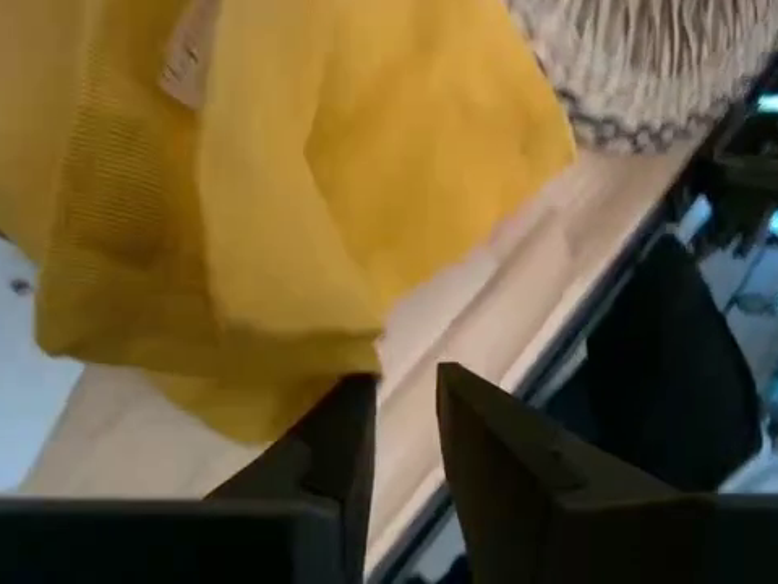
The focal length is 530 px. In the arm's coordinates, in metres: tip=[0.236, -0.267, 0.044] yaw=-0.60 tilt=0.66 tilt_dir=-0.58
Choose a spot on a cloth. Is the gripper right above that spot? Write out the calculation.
Cloth: at (230, 226)
Spot straight below the gripper: (295, 325)
Error right in the picture ≈ -0.025 m
Error up in the picture ≈ 0.034 m
Picture right, in the arm's axes = (cos(yaw), sin(yaw)) = (cos(-0.60), sin(-0.60)) = (0.825, -0.565)
Picture up, in the arm's axes = (-sin(yaw), cos(yaw)) = (0.565, 0.825)
Move = error right × picture right + error up × picture up = -0.025 × (0.825, -0.565) + 0.034 × (0.565, 0.825) = (-0.001, 0.042) m
Target = tip + move = (0.236, -0.267) + (-0.001, 0.042) = (0.235, -0.225) m
Distance to move = √((-0.001)² + 0.042²) = 0.042 m
Lined up (within 0.02 m)? 0.042 ≥ 0.02, so no
